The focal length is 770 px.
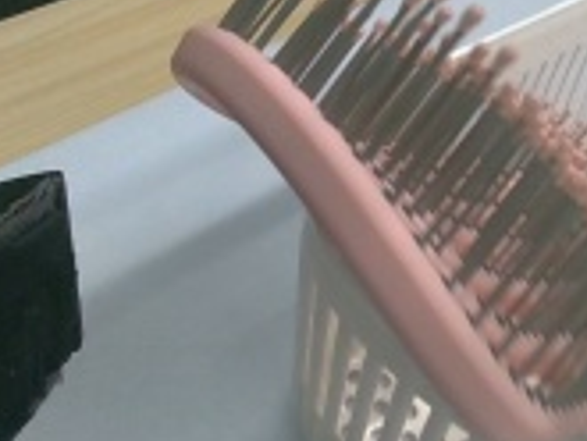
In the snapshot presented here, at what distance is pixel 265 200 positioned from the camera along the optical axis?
27.9 cm

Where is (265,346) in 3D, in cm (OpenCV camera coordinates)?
(-0.8, 3.8, 24.5)

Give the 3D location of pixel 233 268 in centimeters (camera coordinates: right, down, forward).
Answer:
(-1.9, 1.5, 26.1)

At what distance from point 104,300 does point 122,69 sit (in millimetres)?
129

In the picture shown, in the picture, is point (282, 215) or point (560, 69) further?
point (282, 215)

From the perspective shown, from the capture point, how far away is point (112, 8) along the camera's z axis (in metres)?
0.368

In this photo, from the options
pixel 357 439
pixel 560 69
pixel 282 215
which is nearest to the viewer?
pixel 357 439

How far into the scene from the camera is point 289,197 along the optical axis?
0.281 m

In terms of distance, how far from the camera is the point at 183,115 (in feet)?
0.987

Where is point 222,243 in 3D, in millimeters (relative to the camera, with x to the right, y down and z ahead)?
(-23, 7, 267)

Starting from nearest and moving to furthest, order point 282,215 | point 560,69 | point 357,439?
point 357,439
point 560,69
point 282,215

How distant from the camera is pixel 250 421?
23.0 cm

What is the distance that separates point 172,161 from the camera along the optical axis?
28.7 cm

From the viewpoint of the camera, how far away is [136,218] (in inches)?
10.64

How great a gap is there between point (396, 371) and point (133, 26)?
0.259 metres

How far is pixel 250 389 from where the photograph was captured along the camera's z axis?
0.774 ft

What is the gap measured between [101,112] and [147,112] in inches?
1.30

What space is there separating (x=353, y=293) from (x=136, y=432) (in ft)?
0.350

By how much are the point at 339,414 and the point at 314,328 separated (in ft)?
0.090

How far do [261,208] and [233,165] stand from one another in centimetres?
2.2

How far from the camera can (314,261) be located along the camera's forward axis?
159 millimetres
